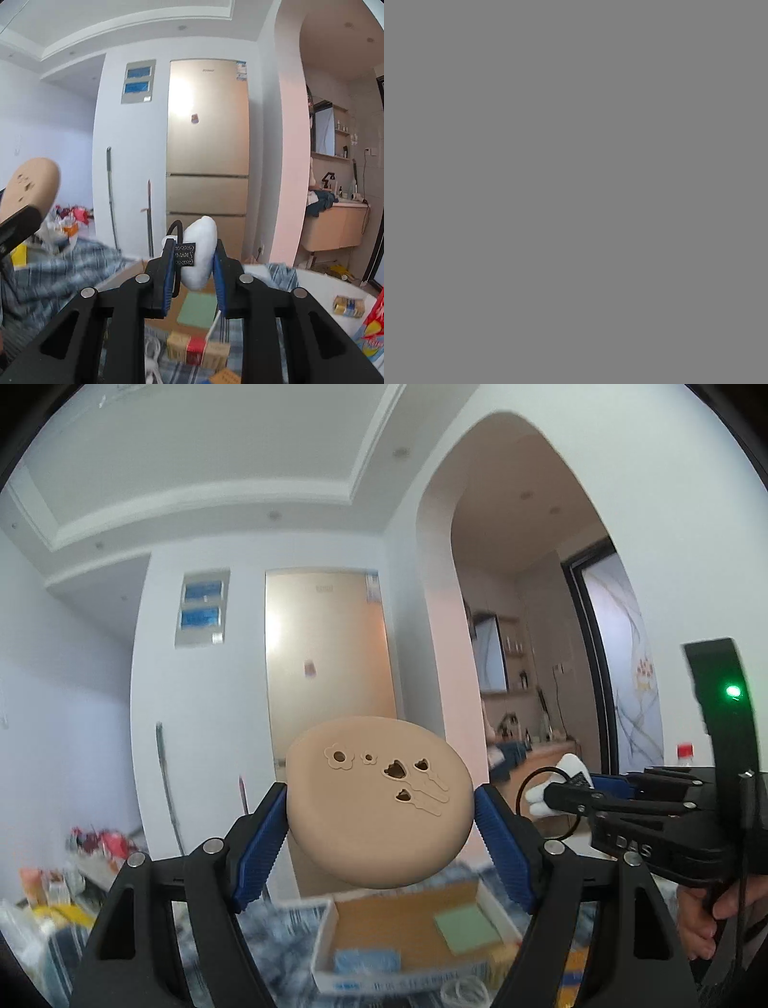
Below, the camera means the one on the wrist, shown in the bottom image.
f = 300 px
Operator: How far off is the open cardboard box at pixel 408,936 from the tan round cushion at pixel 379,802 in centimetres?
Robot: around 36.2 cm
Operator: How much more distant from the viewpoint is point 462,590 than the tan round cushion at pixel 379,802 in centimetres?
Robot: around 197.9 cm
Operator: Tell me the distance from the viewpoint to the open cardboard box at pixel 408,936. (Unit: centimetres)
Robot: around 32.2 cm
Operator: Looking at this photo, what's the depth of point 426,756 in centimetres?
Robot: around 12.3 cm
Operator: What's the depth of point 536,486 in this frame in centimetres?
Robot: around 121.1 cm
